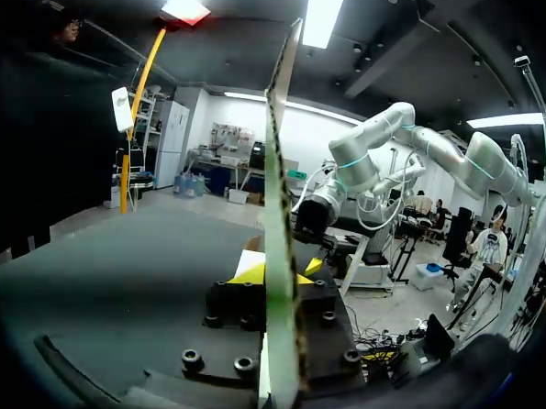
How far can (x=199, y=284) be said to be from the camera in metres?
0.339

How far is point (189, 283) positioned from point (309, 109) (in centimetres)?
503.4

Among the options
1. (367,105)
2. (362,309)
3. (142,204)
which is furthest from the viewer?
(367,105)

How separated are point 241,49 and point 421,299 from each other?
5044mm

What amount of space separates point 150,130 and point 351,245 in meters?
3.803

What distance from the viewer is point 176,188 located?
11.805ft

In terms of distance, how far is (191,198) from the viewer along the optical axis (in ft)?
11.876

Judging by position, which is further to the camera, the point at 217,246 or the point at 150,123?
the point at 150,123

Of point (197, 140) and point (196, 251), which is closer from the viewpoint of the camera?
point (196, 251)

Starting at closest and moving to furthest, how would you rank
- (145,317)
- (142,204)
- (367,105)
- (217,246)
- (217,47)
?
(145,317)
(217,246)
(142,204)
(217,47)
(367,105)

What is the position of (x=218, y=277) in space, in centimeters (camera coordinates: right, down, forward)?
(-11.4, 15.6, 38.1)

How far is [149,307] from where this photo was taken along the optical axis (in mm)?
234

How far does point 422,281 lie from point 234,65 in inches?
214.86

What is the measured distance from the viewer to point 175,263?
1.249 ft

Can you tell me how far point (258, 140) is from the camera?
4765 mm

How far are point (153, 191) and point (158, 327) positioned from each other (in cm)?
402.1

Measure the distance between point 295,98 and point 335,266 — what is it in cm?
395.4

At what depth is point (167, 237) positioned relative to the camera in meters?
0.477

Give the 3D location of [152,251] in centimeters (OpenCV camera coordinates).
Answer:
(-28.6, 11.7, 39.1)

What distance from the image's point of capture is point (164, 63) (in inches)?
131.55

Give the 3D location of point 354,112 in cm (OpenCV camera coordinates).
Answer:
(208.1, -231.1, 420.1)

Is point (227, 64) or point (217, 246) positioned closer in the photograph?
point (217, 246)

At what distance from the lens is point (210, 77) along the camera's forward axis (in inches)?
163.97
